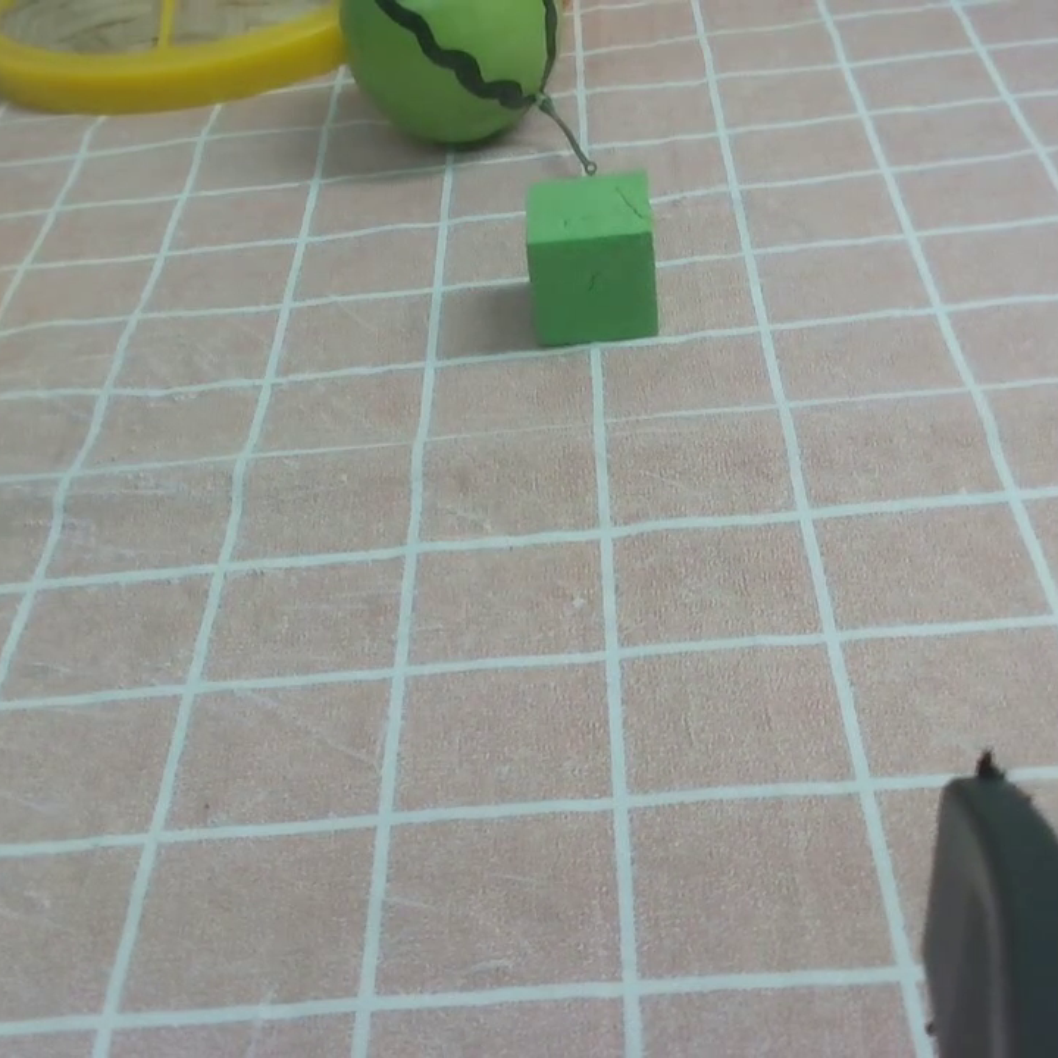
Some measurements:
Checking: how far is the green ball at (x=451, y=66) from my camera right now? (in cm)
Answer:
45 cm
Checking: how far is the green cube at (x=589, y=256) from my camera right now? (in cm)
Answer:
38 cm
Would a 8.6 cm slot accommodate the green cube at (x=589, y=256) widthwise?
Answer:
yep
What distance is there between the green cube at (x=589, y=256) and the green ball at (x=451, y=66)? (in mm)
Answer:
116 mm
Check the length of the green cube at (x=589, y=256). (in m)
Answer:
0.05 m
